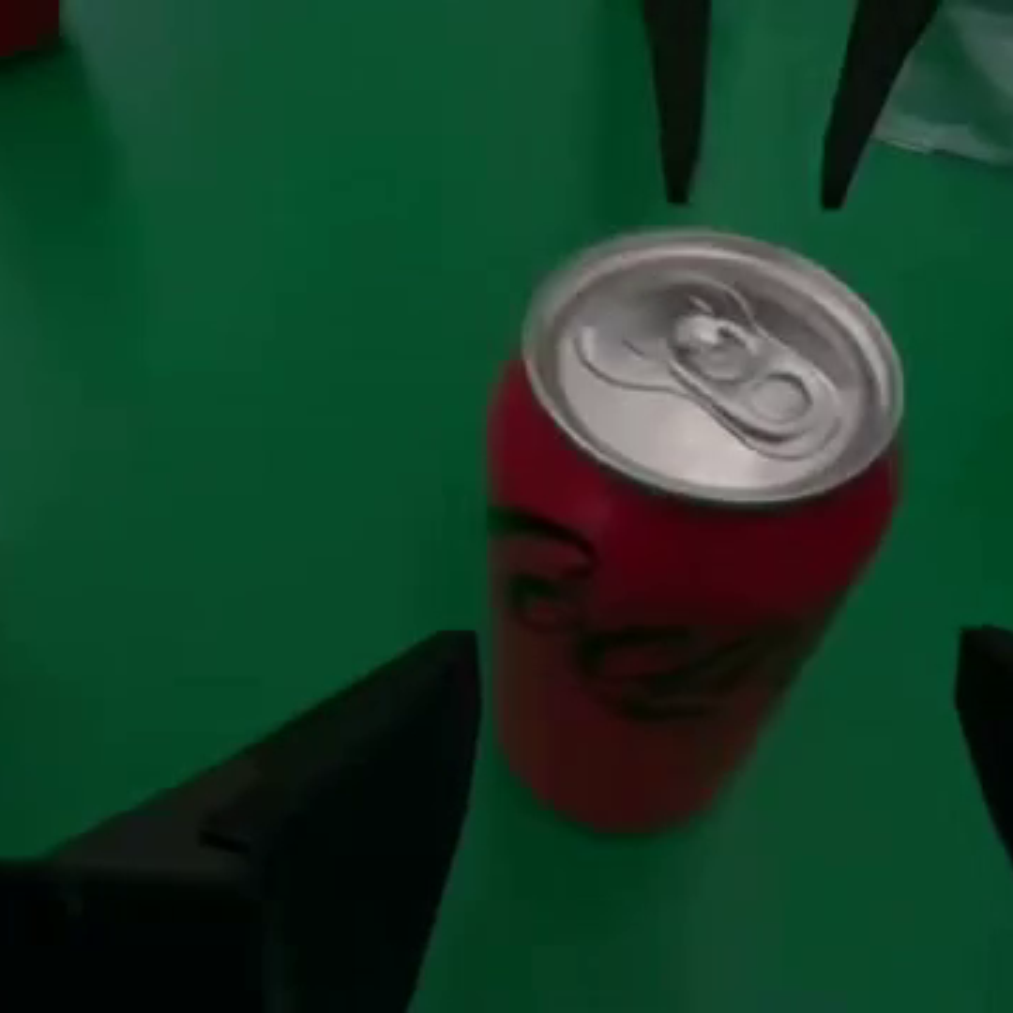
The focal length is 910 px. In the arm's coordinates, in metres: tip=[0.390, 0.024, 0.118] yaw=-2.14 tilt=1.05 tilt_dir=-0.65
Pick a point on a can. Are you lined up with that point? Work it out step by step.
Can: pixel (679, 564)
Spot straight below the gripper: (604, 942)
Offset right in the picture ≈ -0.003 m
Offset up in the picture ≈ 0.017 m
Picture right, in the arm's axes = (cos(yaw), sin(yaw)) = (cos(-2.14), sin(-2.14)) = (-0.539, -0.842)
Picture up, in the arm's axes = (-sin(yaw), cos(yaw)) = (0.842, -0.539)
Move = offset right × picture right + offset up × picture up = -0.003 × (-0.539, -0.842) + 0.017 × (0.842, -0.539) = (0.016, -0.007) m
New position = tip + move = (0.390, 0.024) + (0.016, -0.007) = (0.406, 0.017) m
Length of the move = √(0.016² + (-0.007)²) = 0.017 m
Lined up (within 0.02 m)? 0.017 < 0.02, so yes
